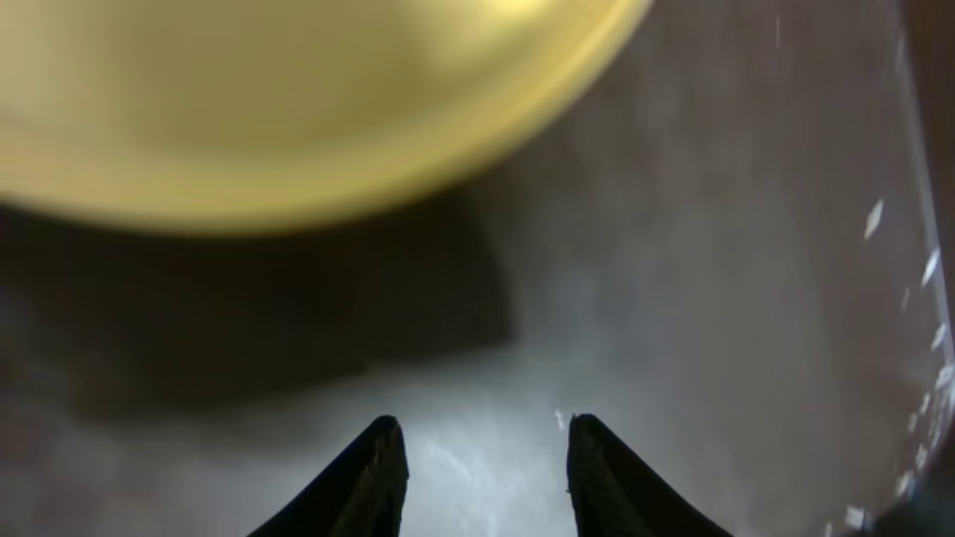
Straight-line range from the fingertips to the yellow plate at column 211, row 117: 8.4 centimetres.
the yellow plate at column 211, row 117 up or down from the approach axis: Up.
